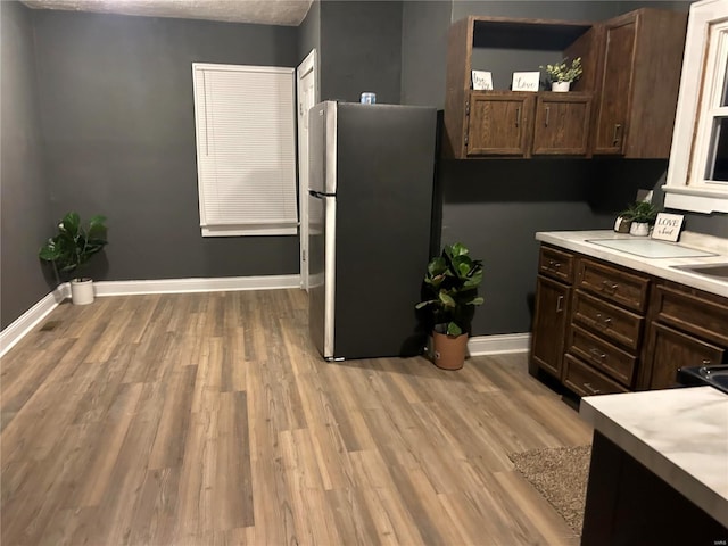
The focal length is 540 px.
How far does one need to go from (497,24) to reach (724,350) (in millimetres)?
2155

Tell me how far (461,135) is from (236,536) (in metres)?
2.35

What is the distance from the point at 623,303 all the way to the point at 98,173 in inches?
177

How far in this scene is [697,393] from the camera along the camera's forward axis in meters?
1.09

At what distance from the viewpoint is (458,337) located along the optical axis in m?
3.49

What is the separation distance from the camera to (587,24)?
315 cm

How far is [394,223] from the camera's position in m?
3.54

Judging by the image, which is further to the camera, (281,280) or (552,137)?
(281,280)

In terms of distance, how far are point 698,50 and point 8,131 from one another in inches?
180

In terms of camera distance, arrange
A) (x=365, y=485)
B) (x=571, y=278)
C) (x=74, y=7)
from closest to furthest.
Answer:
(x=365, y=485), (x=571, y=278), (x=74, y=7)

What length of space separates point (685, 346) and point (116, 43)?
490 centimetres

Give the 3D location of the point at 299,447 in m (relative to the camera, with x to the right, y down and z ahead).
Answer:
(-0.31, 0.83, 2.60)

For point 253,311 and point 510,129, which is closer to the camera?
point 510,129

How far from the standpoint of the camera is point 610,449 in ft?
3.34

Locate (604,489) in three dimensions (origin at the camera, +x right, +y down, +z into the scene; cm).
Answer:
(46, 41, 103)

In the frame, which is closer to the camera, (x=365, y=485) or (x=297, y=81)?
(x=365, y=485)

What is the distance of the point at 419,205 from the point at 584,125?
1.08 meters

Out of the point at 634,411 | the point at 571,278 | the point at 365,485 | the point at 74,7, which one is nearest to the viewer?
the point at 634,411

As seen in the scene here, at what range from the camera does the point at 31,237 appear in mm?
4418

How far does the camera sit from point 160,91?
4949mm

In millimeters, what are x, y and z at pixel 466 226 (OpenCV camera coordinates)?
(682, -305, 3607)

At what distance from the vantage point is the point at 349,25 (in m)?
3.98

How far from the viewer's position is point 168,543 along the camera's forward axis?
77.5 inches
